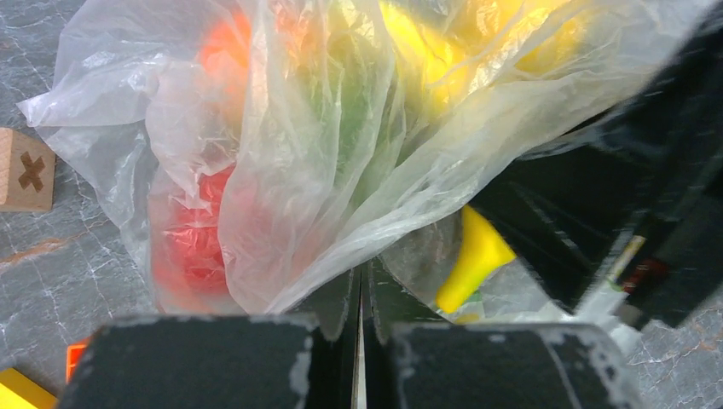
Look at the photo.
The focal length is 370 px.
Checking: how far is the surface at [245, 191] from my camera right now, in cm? Approximately 16.3 cm
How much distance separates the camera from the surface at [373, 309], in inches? Approximately 3.3 in
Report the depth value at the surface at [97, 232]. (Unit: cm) Approximately 17.1 cm
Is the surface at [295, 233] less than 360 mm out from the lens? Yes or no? Yes
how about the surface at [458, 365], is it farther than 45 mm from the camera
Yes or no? No
